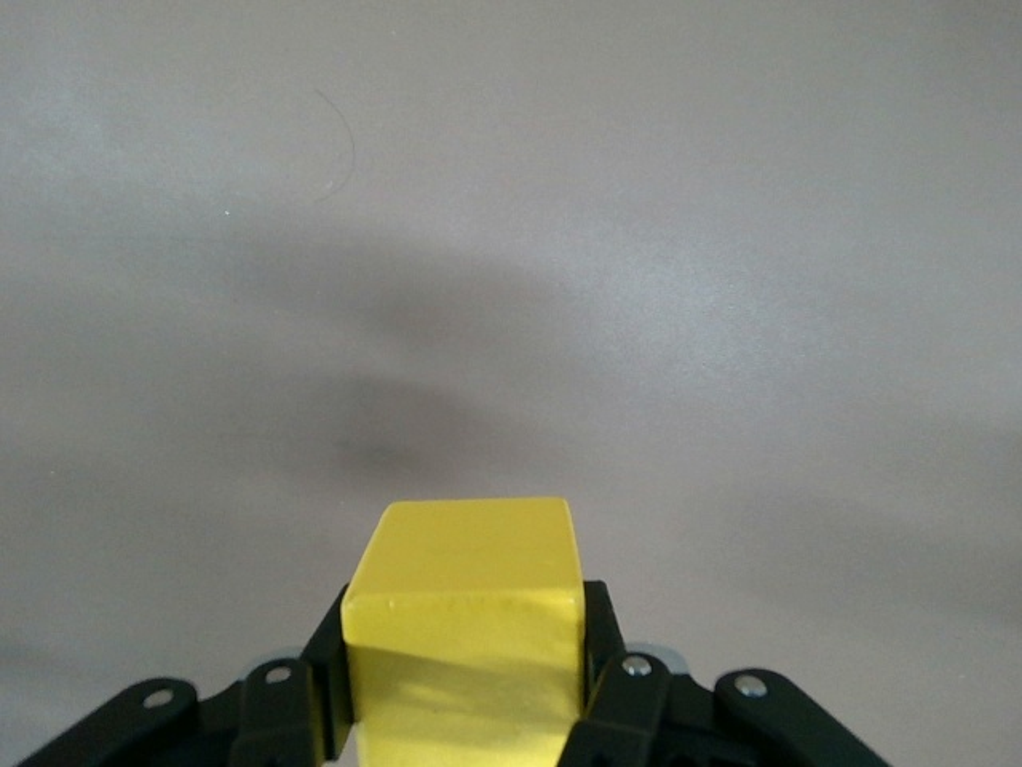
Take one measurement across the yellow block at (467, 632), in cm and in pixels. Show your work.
True size ≈ 4.9 cm
Opposite edges: (344, 632), (582, 632)
Size in pixels = 582 - 344 = 238 px
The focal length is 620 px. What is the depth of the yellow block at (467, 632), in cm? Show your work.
Depth = focal length × true size / size in pixels = 620 × 4.9 / 238 = 12.8 cm
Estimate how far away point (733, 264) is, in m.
0.321
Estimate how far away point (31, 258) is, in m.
0.336
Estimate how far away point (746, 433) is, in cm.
33.3
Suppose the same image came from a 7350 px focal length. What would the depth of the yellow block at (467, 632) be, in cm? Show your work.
Depth = focal length × true size / size in pixels = 7350 × 4.9 / 238 = 151.3 cm
